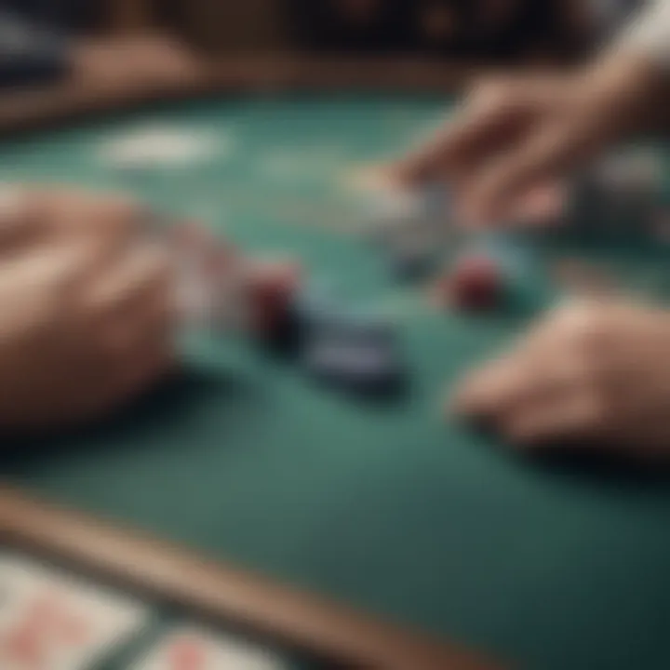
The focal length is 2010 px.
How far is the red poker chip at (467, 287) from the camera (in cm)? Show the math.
Edges: (438, 286), (504, 286)
Real size ~ 3.2 cm
Size in the image = 504 - 438 = 66 px
Depth = focal length * real size / size in the image = 2010 * 3.2 / 66 = 97.5 cm
